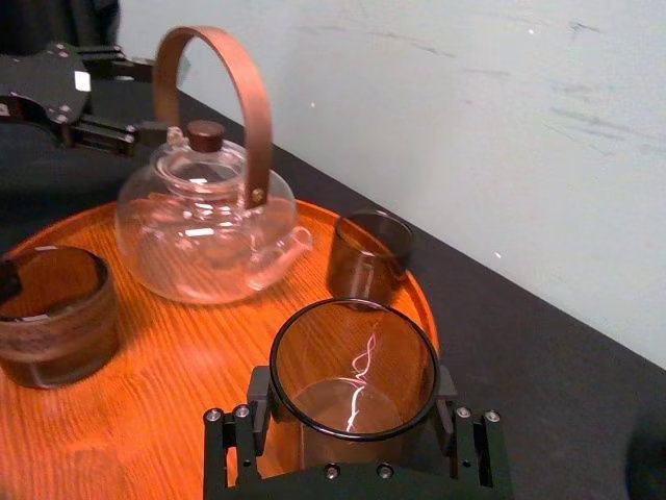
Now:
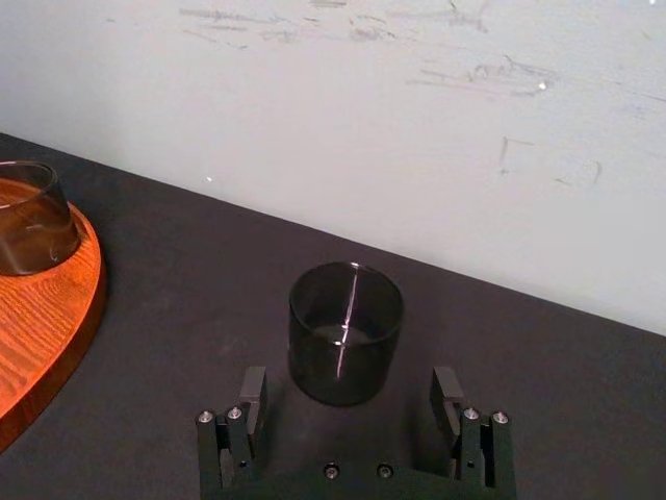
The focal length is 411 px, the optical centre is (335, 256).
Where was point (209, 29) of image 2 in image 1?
[577, 131]
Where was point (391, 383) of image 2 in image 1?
out of view
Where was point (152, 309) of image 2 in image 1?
[475, 383]
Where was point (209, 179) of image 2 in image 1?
[498, 255]
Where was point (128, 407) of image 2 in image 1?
hidden
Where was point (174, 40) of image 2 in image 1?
[530, 132]
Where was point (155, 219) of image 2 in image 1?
[451, 283]
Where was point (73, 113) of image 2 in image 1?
[385, 167]
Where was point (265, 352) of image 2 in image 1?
[602, 472]
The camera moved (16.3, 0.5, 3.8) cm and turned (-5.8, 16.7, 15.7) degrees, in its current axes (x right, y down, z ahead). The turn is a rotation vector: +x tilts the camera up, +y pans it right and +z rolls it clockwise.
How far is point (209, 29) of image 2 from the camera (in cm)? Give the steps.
Same point in image 1: (577, 131)
Lens distortion: small
Corrected for the turn = (577, 131) rotated by (5.8, -16.7, -15.7) degrees = (400, 58)
Disparity in x = 400 - 209 = 191 px
Pixels from centre = 400 - 335 = 65 px
Depth = (focal length · move right - pixels from centre · move ahead) / disparity = (411 · 16.3 - 65 · 3.8) / 191 = (6699.3 - 247) / 191 = 6452.3 / 191 = 33.8 cm
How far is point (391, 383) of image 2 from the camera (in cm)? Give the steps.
Same point in image 1: out of view, so can't triangulate
Depth by eye ≈ 26.7 cm
